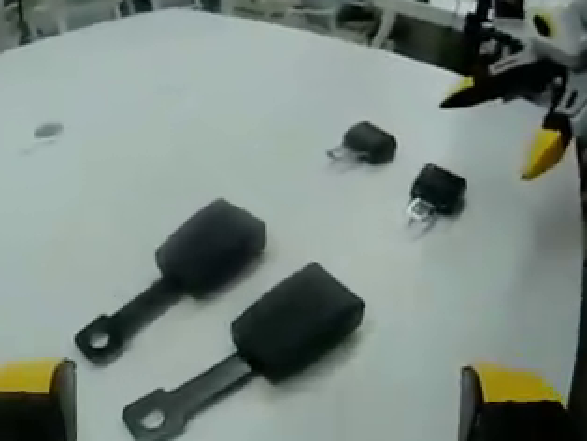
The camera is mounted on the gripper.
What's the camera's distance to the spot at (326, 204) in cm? 37.1 centimeters, roughly.
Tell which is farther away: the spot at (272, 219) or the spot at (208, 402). The spot at (272, 219), I'd say.
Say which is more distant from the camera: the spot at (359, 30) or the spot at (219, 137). The spot at (359, 30) is deeper.
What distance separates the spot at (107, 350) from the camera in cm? I'd say 22.1 centimeters.
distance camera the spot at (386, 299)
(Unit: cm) Roughly 28.7 centimeters from the viewpoint.
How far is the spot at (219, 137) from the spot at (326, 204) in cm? Just about 16.6 centimeters.
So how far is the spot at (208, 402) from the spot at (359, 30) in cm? Around 327.4 centimeters.
